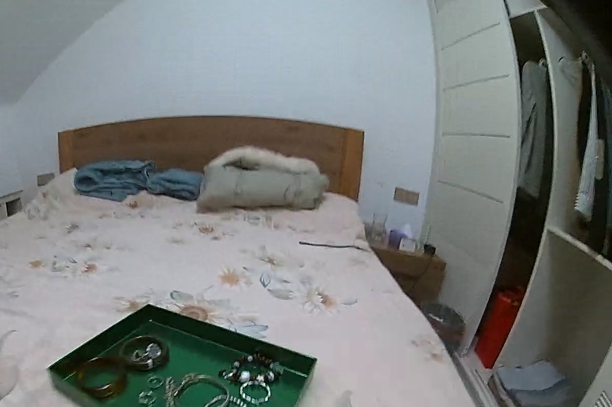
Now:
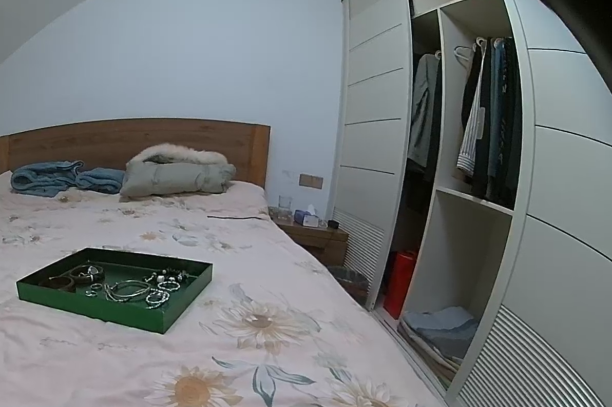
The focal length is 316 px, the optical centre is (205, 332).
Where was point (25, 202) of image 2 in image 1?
[90, 205]
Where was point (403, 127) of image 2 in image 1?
[513, 148]
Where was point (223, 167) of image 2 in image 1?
[316, 179]
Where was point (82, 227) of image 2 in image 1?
[148, 251]
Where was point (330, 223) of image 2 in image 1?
[427, 248]
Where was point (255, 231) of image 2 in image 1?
[357, 271]
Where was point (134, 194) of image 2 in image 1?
[214, 204]
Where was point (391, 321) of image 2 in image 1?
[482, 370]
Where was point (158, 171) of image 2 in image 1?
[241, 179]
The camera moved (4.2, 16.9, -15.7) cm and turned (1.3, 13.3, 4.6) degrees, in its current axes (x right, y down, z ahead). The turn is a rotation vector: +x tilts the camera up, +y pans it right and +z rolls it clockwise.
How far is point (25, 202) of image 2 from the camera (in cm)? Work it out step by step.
Same point in image 1: (90, 205)
Lens distortion: too large to triangulate
Estimated depth ~ 138.7 cm
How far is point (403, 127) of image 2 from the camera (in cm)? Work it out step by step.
Same point in image 1: (513, 148)
Lens distortion: too large to triangulate
Estimated depth ~ 101.7 cm
